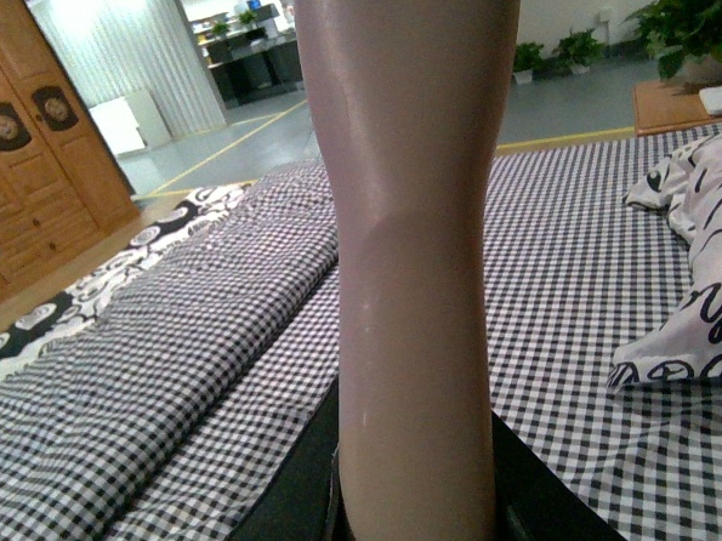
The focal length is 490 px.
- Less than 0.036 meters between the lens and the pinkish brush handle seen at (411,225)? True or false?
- false
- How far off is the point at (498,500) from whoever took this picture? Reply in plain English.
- In camera coordinates, the point at (498,500) has a depth of 0.071 meters.
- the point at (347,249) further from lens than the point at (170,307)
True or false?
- false
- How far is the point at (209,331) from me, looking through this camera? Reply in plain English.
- The z-distance from the camera to the point at (209,331) is 0.960 meters.
